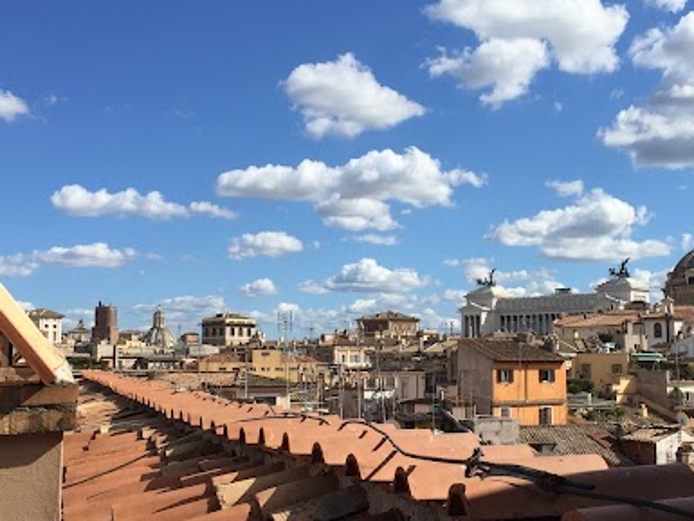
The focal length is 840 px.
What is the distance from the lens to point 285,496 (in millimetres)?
4524

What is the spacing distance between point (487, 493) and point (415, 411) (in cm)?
3027

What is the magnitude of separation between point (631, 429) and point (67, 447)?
28050 mm

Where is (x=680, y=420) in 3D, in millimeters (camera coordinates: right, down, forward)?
(16233, 7838, 39538)

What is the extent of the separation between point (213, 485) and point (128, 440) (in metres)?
3.97

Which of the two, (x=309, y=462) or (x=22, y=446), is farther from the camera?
(x=309, y=462)

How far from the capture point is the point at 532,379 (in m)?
41.1

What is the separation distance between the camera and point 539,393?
41.3 m

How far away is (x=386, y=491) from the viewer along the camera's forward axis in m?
4.09

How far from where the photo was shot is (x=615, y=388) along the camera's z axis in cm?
5231

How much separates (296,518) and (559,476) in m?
1.56

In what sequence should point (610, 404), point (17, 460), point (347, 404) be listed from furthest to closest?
point (610, 404), point (347, 404), point (17, 460)

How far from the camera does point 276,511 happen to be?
433cm

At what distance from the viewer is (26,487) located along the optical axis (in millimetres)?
4000

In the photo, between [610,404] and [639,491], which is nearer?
[639,491]

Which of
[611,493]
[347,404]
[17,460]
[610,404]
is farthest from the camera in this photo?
[610,404]

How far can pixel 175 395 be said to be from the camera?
11.4m

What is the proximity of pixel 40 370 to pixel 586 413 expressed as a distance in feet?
147

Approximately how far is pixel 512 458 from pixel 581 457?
51 cm

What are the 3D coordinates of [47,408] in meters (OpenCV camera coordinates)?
(-1.35, 0.68, 3.94)

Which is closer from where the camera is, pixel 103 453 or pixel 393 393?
pixel 103 453

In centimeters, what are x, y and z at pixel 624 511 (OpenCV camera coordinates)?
(85, 77, 249)

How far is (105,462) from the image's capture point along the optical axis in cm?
746
